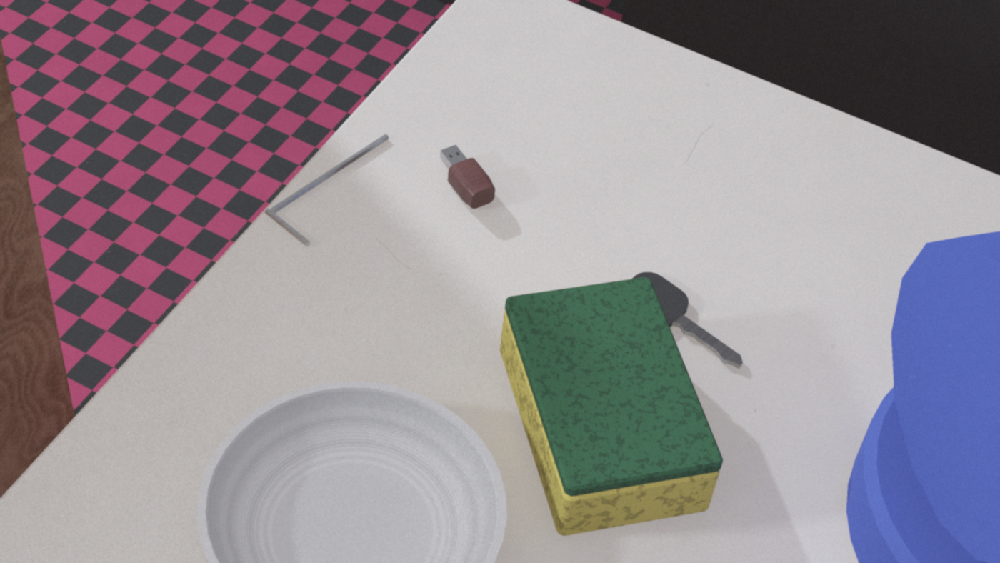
Prompt: Depth reading at the plug @ column 468, row 178? Roughly is fine.
Response: approx. 0.72 m

Prompt: teleop here, will the sponge @ column 608, row 406 fit between the pads at 0.1 m open?
Response: yes

Prompt: Which is farther out, the sponge @ column 608, row 406 or the hex key @ column 314, row 184?
Response: the hex key

Prompt: How far is it from the plug @ column 468, row 178 over to the sponge @ column 608, row 406? Roughly is fine.
Response: approx. 0.15 m

Prompt: how long the sponge @ column 608, row 406 in real life
Roughly is fine.
Response: approx. 0.10 m

